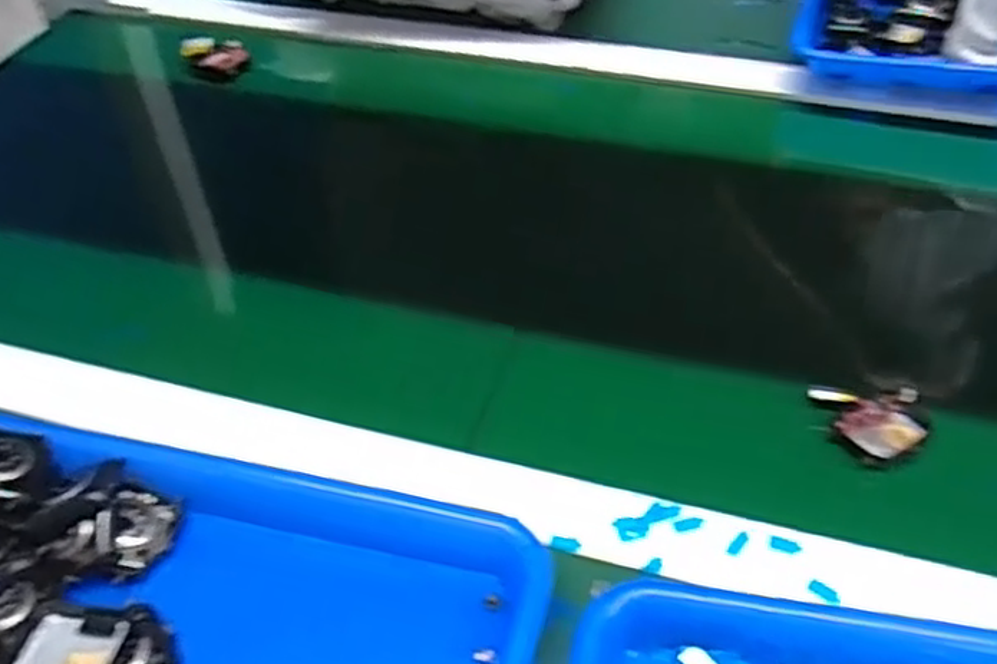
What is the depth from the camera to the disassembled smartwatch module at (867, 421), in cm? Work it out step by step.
Edges: (805, 396), (918, 397)
True size across the line of sight: about 5.7 cm
Apparent size = sqrt((918 - 805)^2 + (397 - 396)^2) = 113 px
Focal length: about 910 px
Distance = focal length * true size / apparent size = 910 * 5.7 / 113 = 45.9 cm
